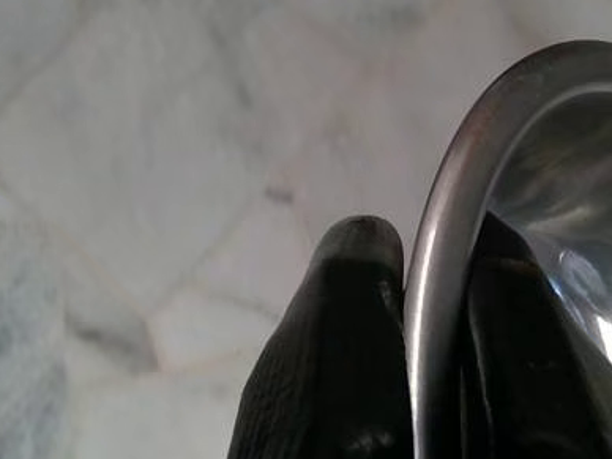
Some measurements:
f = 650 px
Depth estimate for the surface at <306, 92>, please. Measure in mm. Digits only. 781
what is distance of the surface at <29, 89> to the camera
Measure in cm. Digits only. 84.7
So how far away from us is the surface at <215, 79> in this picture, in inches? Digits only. 31.6
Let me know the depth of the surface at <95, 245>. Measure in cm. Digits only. 78.7
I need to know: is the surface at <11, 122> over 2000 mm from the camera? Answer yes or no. No.
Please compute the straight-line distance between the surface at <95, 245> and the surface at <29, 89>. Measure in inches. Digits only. 9.2
